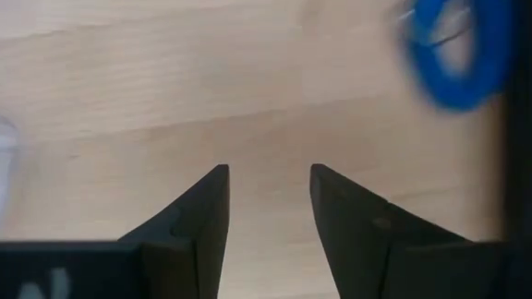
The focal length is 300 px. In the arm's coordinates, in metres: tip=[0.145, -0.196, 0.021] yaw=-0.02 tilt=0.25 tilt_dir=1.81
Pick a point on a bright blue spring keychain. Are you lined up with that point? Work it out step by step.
Bright blue spring keychain: pixel (459, 91)
Spot straight below the gripper: (271, 170)
Gap right in the image ≈ 0.077 m
Gap up in the image ≈ 0.034 m
Image right, in the arm's axes = (cos(yaw), sin(yaw)) = (cos(-0.02), sin(-0.02)) = (1.000, -0.020)
Image up, in the arm's axes = (-sin(yaw), cos(yaw)) = (0.020, 1.000)
Move = gap right * image right + gap up * image up = 0.077 * (1.000, -0.020) + 0.034 * (0.020, 1.000) = (0.078, 0.032) m
Goal = tip + move = (0.145, -0.196) + (0.078, 0.032) = (0.223, -0.164) m
Length of the move = sqrt(0.078^2 + 0.032^2) = 0.084 m
Lined up (within 0.02 m)? 0.084 >= 0.02, so no
